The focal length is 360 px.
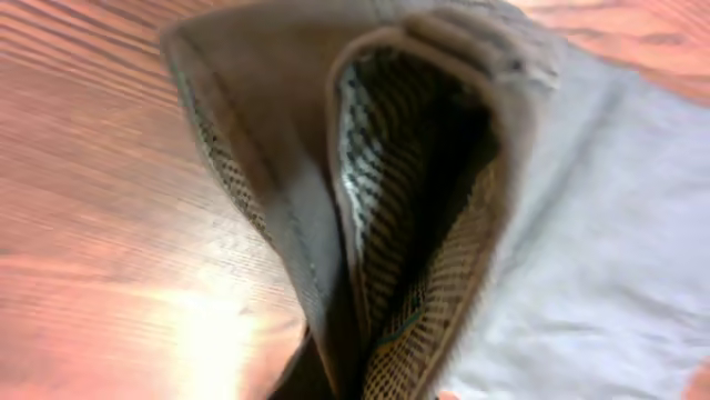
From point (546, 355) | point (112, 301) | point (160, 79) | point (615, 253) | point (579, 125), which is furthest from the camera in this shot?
point (546, 355)

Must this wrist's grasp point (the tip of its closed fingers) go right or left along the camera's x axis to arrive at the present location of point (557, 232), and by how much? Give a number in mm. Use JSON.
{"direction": "right", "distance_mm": 148}

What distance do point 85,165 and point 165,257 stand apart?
7.5 centimetres

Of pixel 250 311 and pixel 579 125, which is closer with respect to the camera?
pixel 579 125

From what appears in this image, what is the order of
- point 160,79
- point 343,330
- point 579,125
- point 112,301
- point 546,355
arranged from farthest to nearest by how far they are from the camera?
point 546,355, point 112,301, point 579,125, point 160,79, point 343,330

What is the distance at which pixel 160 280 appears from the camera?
25.3 centimetres

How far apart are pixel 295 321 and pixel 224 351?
6.3 cm

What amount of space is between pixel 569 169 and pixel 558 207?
0.092 ft

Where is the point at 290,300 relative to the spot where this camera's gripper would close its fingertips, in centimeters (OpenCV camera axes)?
(-4.9, 4.1, 17.8)

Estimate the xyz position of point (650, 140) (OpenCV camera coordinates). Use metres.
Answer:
(0.202, -0.042, 0.244)

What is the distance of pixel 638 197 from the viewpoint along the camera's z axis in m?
0.263

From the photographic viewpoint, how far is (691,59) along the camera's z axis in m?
0.236

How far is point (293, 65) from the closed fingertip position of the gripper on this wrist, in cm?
12.3

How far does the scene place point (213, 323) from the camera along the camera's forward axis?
0.274 m

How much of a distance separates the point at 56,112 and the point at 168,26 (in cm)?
8.3

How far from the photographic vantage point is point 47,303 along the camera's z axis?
0.249 m

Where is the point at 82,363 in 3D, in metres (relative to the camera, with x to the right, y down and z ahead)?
(-0.211, 0.125, 0.274)

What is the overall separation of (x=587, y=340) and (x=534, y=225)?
0.488ft

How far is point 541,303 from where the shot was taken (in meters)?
0.289

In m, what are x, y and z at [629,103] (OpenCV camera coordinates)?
(0.178, -0.063, 0.232)

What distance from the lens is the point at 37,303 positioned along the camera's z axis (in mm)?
249

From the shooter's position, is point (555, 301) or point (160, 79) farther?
point (555, 301)

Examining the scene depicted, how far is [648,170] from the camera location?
254mm

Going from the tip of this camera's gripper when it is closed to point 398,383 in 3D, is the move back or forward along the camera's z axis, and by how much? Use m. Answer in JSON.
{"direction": "back", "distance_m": 0.036}

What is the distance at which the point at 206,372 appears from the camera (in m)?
0.293

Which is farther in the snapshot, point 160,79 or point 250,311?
point 250,311

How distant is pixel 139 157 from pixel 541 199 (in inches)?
10.32
